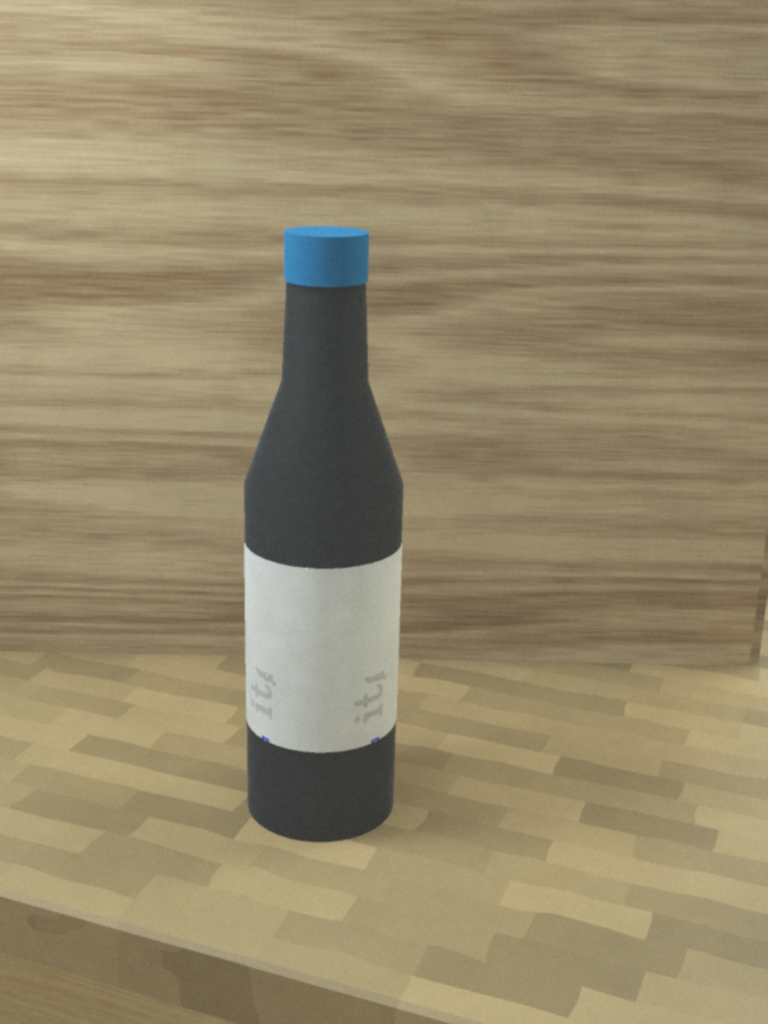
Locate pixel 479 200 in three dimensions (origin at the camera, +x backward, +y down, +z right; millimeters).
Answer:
(-578, -140, 43)

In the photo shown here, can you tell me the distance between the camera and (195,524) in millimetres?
629

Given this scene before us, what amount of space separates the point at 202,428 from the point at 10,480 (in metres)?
0.098

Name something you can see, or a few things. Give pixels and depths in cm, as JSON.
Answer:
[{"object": "bottle", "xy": [322, 563], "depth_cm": 46.1}]

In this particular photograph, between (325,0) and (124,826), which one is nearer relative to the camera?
(124,826)

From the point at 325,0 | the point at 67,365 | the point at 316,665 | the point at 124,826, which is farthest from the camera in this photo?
the point at 67,365

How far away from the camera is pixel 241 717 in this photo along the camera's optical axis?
59.3cm

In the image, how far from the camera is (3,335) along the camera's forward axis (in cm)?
59.7

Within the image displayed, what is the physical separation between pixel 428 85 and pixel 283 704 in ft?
0.908

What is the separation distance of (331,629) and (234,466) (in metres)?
0.171

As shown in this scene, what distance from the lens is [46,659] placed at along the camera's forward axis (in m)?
0.644

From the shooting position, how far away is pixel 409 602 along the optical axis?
64.3cm

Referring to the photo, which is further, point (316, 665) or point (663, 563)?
point (663, 563)

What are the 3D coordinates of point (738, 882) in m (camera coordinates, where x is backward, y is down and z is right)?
(-0.483, 0.139, 0.133)

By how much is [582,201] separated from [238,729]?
28.5 cm

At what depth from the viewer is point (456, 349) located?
60.1cm

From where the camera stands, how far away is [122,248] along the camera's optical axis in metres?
0.584

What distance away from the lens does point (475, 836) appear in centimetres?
50.7
